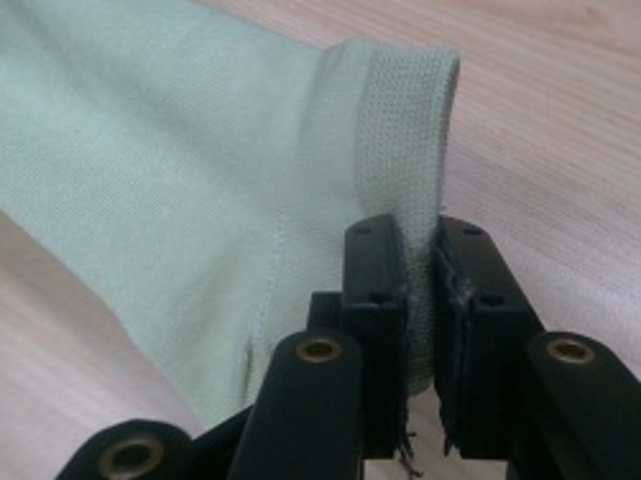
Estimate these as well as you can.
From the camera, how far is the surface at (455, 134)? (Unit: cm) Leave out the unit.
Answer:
19.1
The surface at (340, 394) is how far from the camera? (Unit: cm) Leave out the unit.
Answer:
6.4
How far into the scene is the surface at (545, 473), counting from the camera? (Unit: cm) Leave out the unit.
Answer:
6.6
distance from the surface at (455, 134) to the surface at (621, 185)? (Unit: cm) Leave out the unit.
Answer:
5.8
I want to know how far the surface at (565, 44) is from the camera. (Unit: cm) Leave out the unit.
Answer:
19.8
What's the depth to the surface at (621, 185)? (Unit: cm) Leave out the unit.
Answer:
17.8
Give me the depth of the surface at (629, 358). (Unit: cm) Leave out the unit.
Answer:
16.1
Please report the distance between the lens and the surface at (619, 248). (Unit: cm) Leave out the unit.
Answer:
17.2
